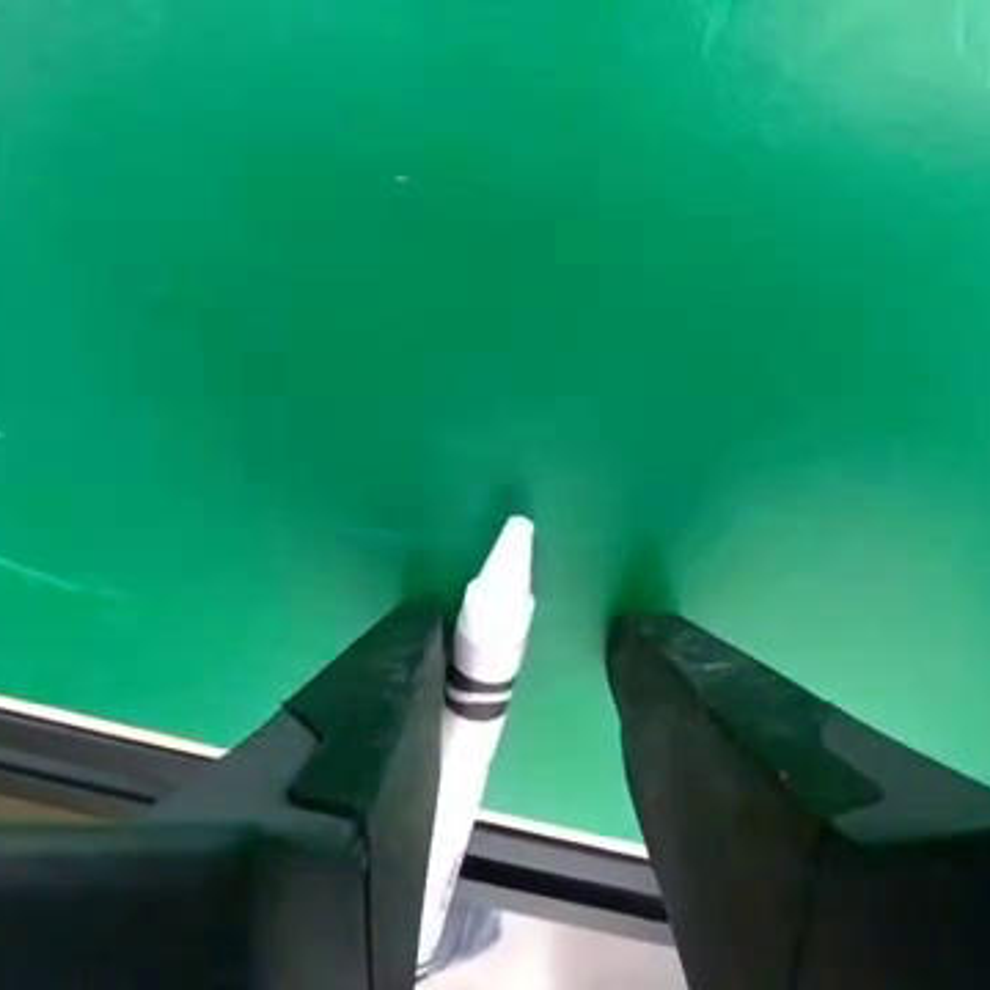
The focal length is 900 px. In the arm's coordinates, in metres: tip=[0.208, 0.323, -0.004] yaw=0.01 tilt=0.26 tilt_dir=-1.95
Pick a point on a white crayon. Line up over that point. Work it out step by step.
White crayon: at (482, 675)
Going straight down, the gripper lands at: (548, 637)
Gap right in the picture ~ -0.007 m
Gap up in the picture ~ -0.002 m
Picture right, in the arm's axes = (cos(yaw), sin(yaw)) = (cos(0.01), sin(0.01)) = (1.000, 0.010)
Picture up, in the arm's axes = (-sin(yaw), cos(yaw)) = (-0.010, 1.000)
Move = gap right * picture right + gap up * picture up = -0.007 * (1.000, 0.010) + (-0.002) * (-0.010, 1.000) = (-0.007, -0.002) m
Target = tip + move = (0.208, 0.323) + (-0.007, -0.002) = (0.201, 0.321) m
Distance to move = sqrt((-0.007)**2 + (-0.002)**2) = 0.007 m
Lined up to begin with (within 0.02 m)? 0.007 < 0.02, so yes
